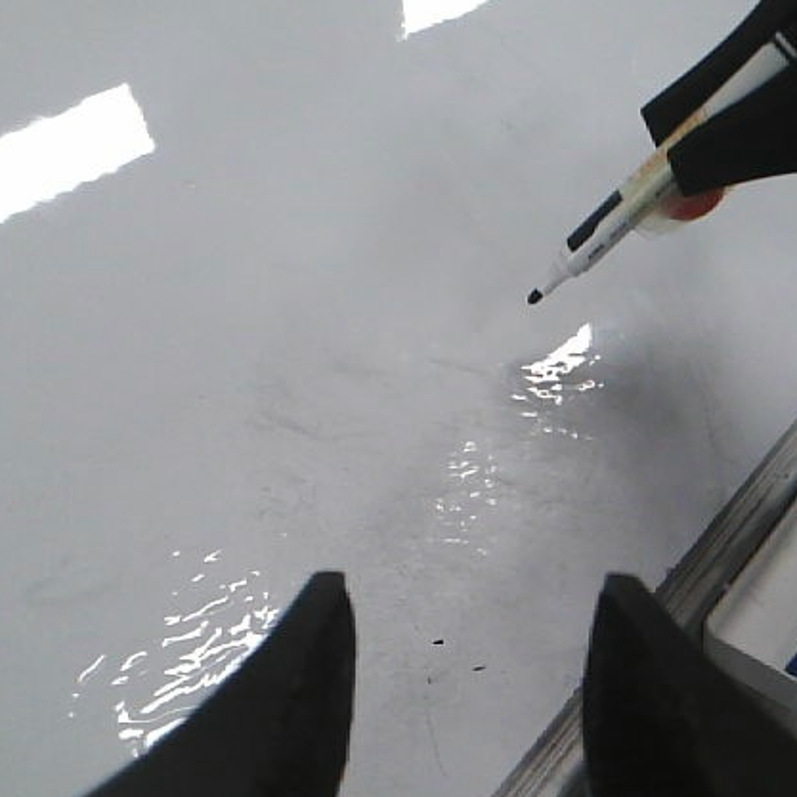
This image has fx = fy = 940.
Locate the marker with one point. (614, 230)
how much left or right till im lined up with the board seen at (146, 335)
A rough figure will do. 11 cm to the left
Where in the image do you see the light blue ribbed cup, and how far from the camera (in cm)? no light blue ribbed cup in view
